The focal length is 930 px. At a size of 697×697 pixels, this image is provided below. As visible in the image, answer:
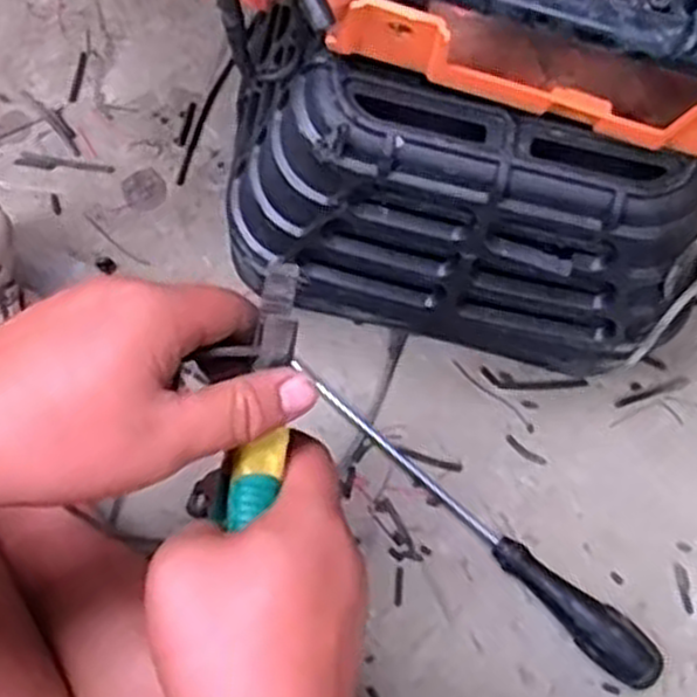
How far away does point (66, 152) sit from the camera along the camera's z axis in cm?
63.8

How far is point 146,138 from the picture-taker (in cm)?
64.2

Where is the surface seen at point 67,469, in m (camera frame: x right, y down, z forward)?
(-0.095, 0.041, 0.314)

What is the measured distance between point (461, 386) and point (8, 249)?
293 millimetres

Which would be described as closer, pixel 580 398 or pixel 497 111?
pixel 497 111

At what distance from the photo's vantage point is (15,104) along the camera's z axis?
2.119ft

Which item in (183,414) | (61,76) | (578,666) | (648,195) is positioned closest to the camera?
(183,414)

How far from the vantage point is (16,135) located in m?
0.639

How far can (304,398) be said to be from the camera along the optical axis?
0.353 meters

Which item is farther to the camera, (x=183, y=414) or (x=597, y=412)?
(x=597, y=412)

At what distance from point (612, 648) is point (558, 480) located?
10.4cm

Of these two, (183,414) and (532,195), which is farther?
(532,195)

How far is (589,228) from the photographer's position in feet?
1.388

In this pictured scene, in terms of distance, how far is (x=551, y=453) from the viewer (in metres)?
0.605

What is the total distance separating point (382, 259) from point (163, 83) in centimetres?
26.5

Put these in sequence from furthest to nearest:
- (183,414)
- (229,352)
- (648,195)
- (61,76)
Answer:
1. (61,76)
2. (648,195)
3. (229,352)
4. (183,414)

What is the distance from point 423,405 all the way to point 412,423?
0.048 ft

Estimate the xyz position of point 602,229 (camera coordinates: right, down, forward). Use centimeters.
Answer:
(11.5, -5.4, 42.2)

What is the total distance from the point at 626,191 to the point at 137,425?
23.5 centimetres

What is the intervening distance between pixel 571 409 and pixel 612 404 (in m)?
0.028

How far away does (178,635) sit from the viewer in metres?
0.322

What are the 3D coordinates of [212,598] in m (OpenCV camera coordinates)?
(-0.047, 0.086, 0.325)

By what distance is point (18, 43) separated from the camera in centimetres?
65.6
